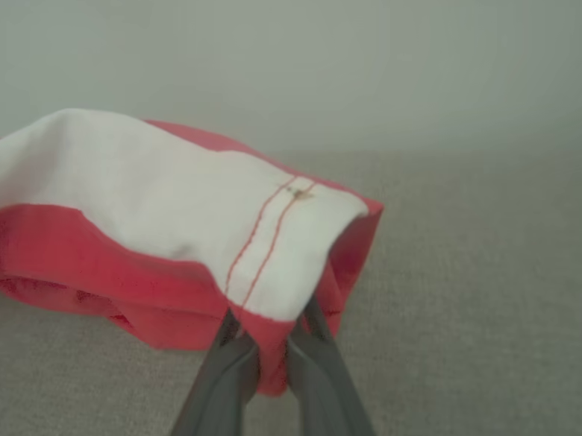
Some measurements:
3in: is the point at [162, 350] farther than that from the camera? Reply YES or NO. YES.
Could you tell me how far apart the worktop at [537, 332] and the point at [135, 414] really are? 6.8in.
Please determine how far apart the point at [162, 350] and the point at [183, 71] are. 12.9in.
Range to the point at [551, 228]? 7.5in.
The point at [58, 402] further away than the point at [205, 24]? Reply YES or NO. NO.
